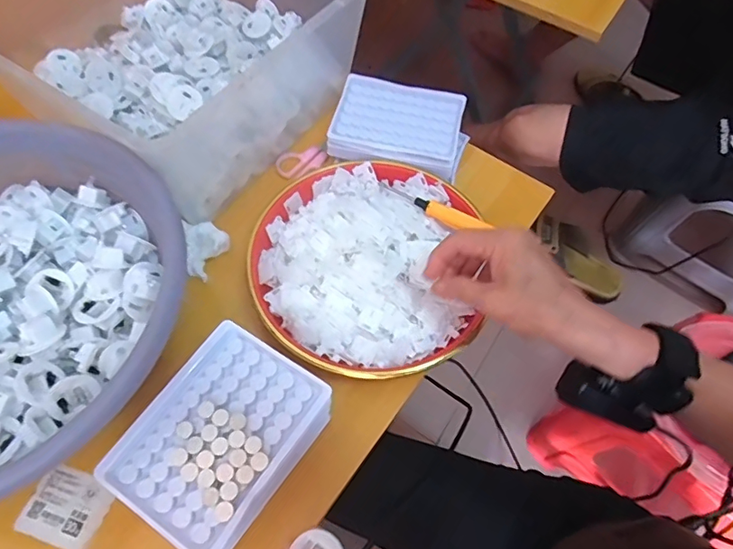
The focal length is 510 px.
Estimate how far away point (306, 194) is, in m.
0.441
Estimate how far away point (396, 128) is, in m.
0.529
